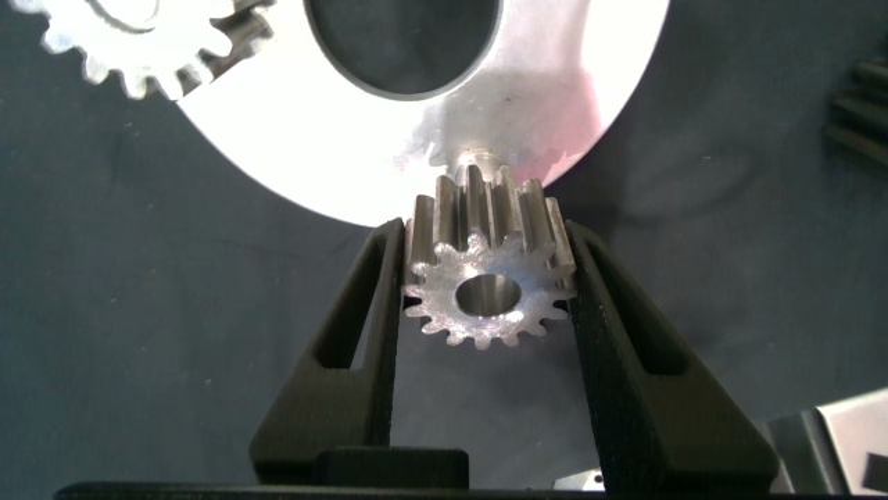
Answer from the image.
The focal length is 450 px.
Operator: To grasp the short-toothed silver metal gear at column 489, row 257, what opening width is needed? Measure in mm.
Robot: 39 mm
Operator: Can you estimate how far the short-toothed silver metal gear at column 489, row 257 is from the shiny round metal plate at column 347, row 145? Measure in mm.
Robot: 61 mm
